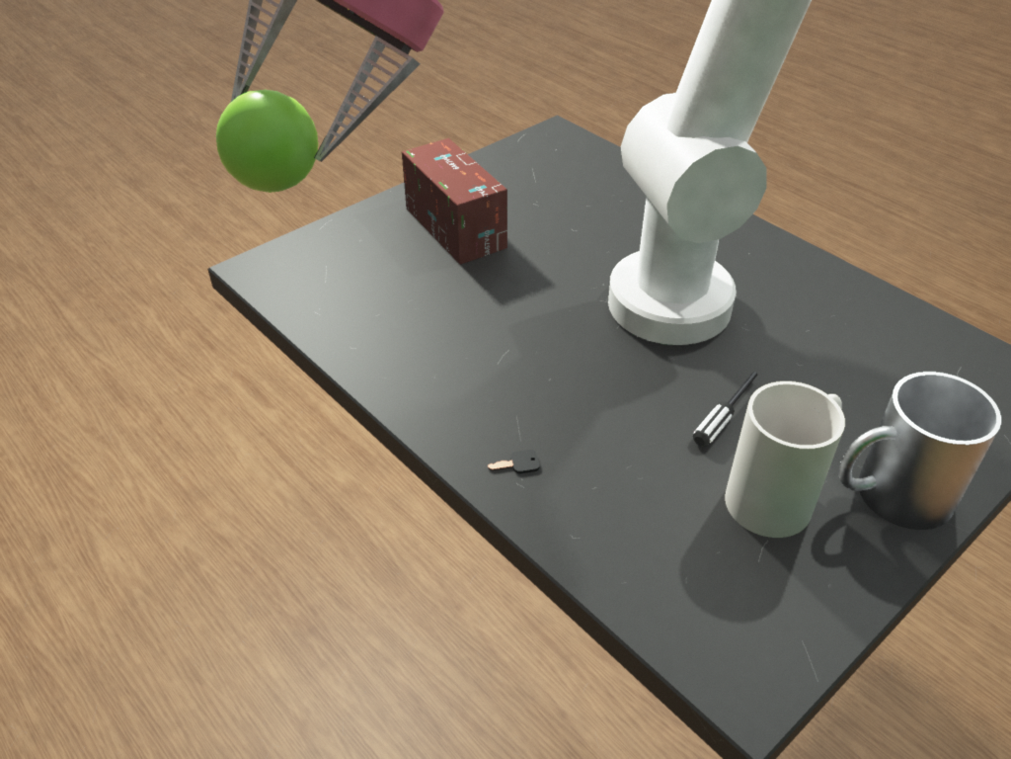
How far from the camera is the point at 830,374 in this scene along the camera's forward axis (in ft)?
2.917

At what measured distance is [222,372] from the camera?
2.229 meters

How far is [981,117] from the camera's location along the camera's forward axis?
10.493 feet

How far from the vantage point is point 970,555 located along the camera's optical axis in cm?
183.7

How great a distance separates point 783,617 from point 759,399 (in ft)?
0.549

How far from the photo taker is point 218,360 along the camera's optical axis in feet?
7.417

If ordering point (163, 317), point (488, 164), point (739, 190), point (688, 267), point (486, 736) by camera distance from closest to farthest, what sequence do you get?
point (739, 190), point (688, 267), point (488, 164), point (486, 736), point (163, 317)

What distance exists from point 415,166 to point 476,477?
40.9 cm

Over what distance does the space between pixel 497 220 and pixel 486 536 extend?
0.387 meters

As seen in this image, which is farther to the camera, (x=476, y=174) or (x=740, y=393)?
(x=476, y=174)

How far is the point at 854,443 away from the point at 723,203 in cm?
24.6

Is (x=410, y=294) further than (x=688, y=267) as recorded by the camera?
Yes

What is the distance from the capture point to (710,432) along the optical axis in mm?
810

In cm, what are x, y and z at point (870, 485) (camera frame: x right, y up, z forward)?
(30.0, -8.7, 75.1)

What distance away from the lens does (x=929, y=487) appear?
71.7 cm

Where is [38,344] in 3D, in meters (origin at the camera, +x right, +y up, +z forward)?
(-1.177, 0.088, 2.303)

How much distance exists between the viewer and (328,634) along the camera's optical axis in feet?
5.587
